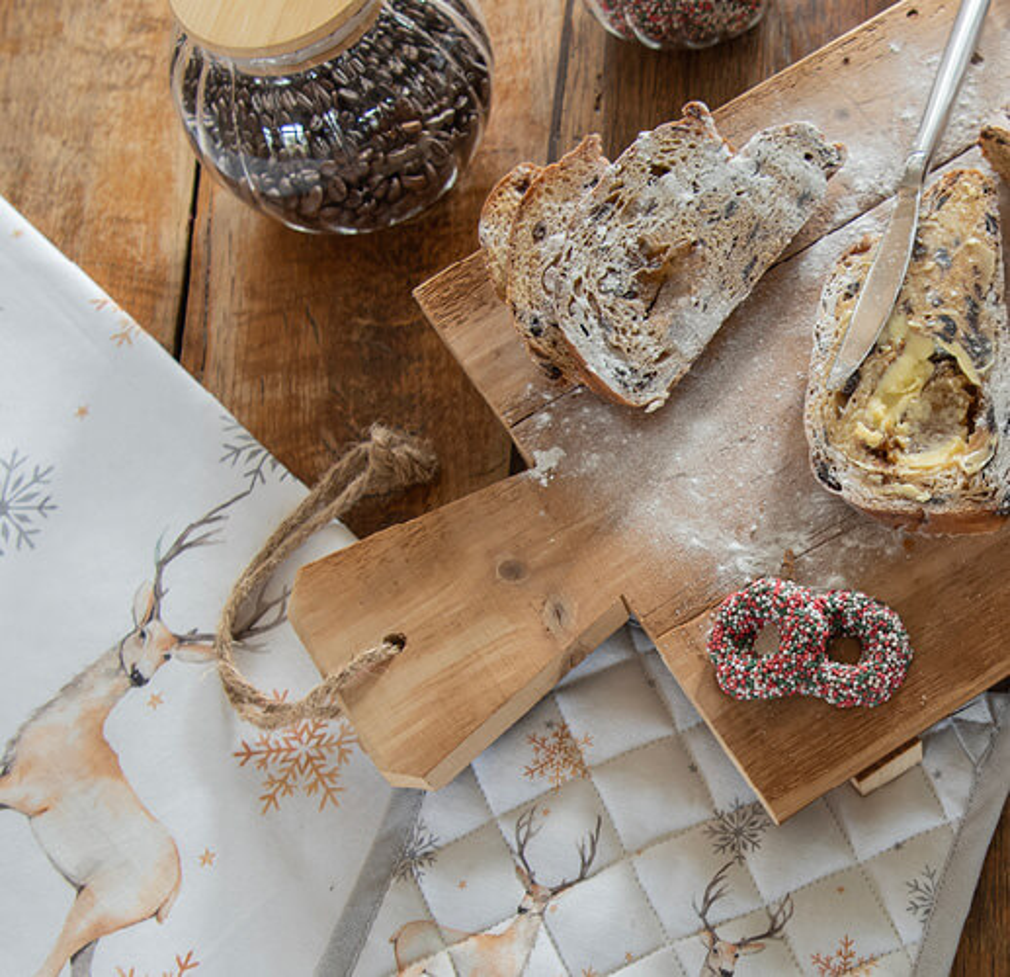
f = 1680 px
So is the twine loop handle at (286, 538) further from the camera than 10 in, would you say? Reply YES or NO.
YES
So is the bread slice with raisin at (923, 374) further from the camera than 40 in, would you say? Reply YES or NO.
NO
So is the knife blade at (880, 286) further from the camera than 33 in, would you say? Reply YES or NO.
NO
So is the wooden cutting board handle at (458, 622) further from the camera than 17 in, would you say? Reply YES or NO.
YES
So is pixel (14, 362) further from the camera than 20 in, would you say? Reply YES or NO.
YES
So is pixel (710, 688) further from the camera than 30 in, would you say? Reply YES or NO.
NO
